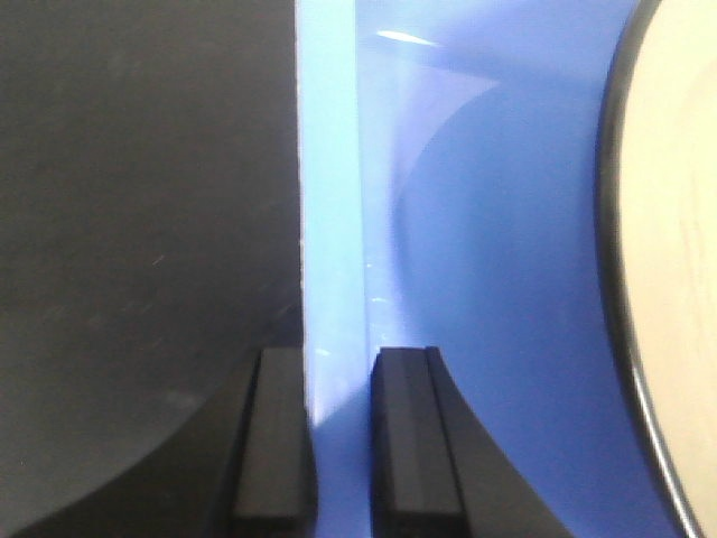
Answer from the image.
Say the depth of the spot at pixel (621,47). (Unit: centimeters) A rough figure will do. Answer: 12 cm
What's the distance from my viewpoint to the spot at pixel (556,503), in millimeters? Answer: 180 mm
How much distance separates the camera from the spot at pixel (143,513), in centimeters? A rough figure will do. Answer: 6 cm
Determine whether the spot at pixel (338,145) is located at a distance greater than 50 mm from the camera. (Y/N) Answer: Y
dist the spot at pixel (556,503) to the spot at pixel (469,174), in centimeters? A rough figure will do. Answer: 13 cm
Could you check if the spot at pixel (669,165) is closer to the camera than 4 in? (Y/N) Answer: N
